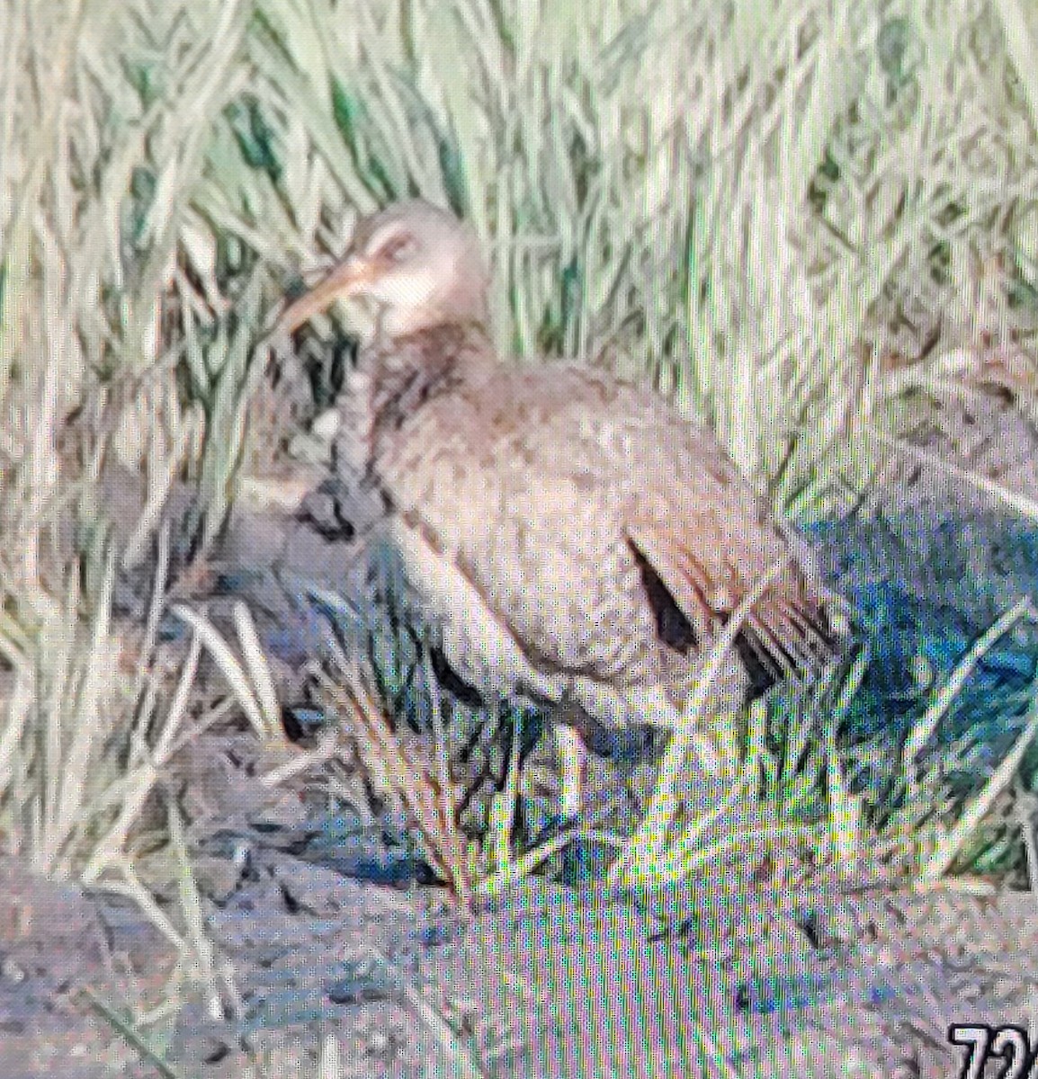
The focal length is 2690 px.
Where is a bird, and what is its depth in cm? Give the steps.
Position in the image: (551, 506)
Endpoints: (331, 269), (741, 700)
Size in pixels = sqrt((741 - 331)^2 + (700 - 269)^2) = 595 px
Physical size: about 27.0 cm
Depth = focal length * physical size / size in pixels = 2690 * 27.0 / 595 = 122.1 cm
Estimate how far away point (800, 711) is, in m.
1.231
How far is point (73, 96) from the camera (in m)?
1.206
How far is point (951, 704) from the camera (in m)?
1.243
